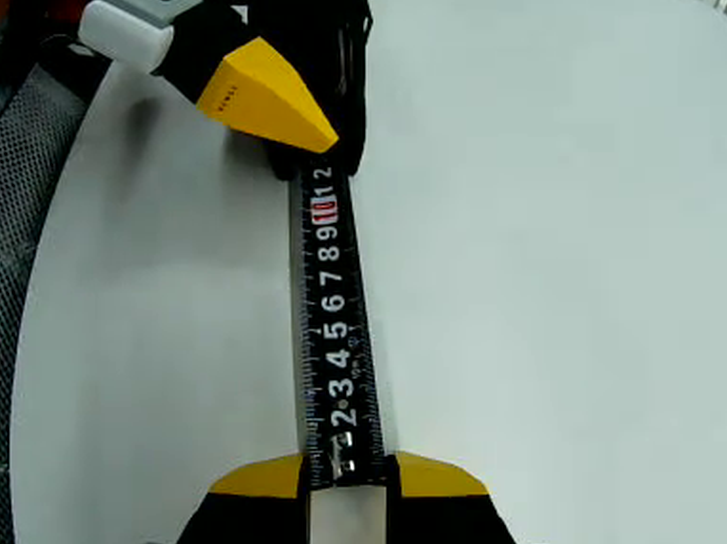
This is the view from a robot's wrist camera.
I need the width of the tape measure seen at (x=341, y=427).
About 21 mm.
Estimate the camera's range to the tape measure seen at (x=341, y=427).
111 mm or so.
